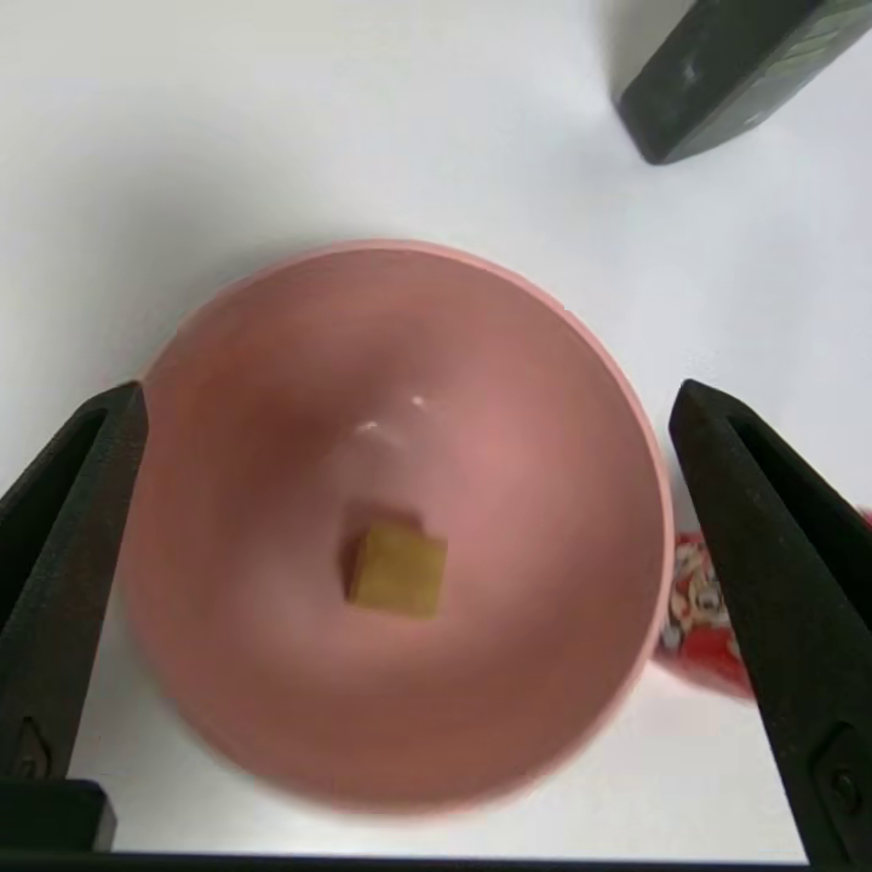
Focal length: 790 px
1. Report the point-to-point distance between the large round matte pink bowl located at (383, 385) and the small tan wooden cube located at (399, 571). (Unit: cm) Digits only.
6.4
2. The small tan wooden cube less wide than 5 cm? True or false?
True.
